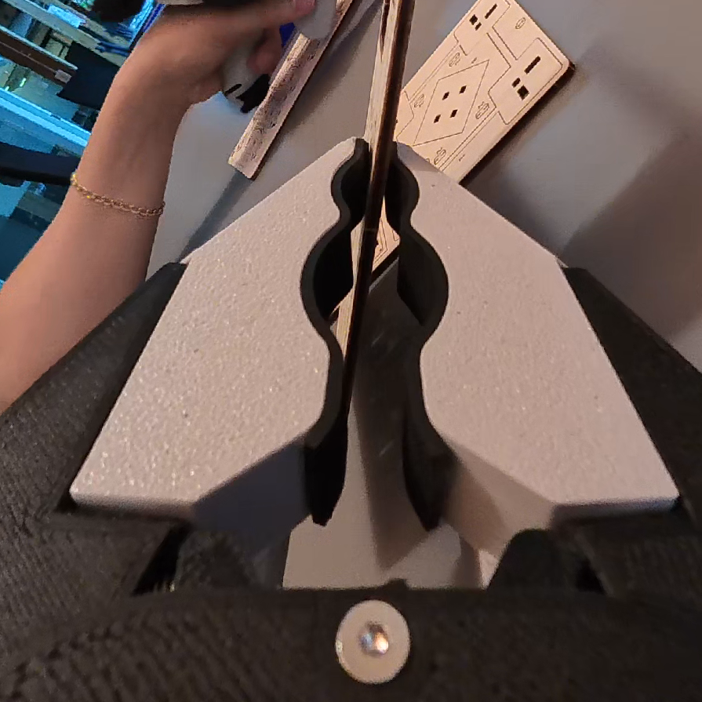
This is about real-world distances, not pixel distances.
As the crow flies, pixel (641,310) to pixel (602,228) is 1.0 in.
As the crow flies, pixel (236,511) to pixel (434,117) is 8.0 in.
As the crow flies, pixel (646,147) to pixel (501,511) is 4.5 in.
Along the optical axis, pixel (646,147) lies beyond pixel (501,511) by 2.9 in.
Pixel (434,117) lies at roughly 9.4 in from the camera.
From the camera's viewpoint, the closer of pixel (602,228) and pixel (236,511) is pixel (236,511).
